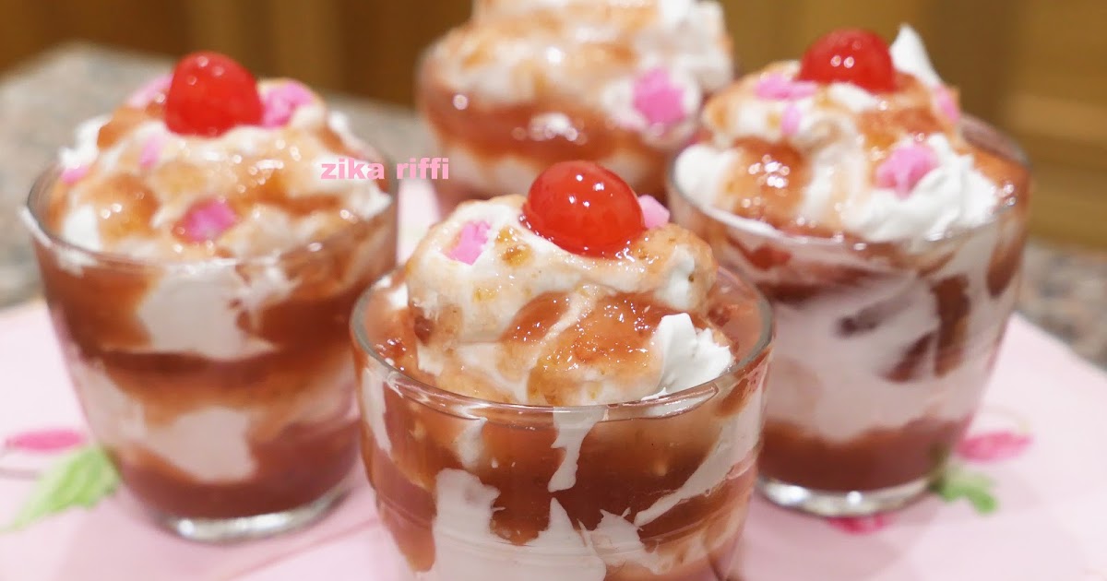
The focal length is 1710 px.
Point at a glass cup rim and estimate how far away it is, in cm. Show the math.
Pixel: (542, 411)
Opposite edges: (360, 372), (768, 352)
Span in the image = sqrt((768 - 360)**2 + (372 - 352)**2) = 408 px
Actual span ~ 7.4 cm
Depth = focal length * actual span / span in the image = 1710 * 7.4 / 408 = 31.0 cm
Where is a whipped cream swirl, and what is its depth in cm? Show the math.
Pixel: (559, 309)
Opposite edges: (399, 292), (729, 342)
Span in the image = sqrt((729 - 399)**2 + (342 - 292)**2) = 334 px
Actual span ~ 6.1 cm
Depth = focal length * actual span / span in the image = 1710 * 6.1 / 334 = 31.2 cm
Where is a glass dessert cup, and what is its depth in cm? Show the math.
Pixel: (873, 348)
Opposite edges: (799, 507), (975, 122)
Span in the image = sqrt((975 - 799)**2 + (507 - 122)**2) = 423 px
Actual span ~ 9.1 cm
Depth = focal length * actual span / span in the image = 1710 * 9.1 / 423 = 36.8 cm
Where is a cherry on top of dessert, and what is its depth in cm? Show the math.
Pixel: (583, 209)
Opposite edges: (529, 193), (644, 227)
Span in the image = sqrt((644 - 529)**2 + (227 - 193)**2) = 120 px
Actual span ~ 2.2 cm
Depth = focal length * actual span / span in the image = 1710 * 2.2 / 120 = 31.4 cm
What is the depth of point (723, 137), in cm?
38.4
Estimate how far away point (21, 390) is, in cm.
43.3
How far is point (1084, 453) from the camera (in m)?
0.404
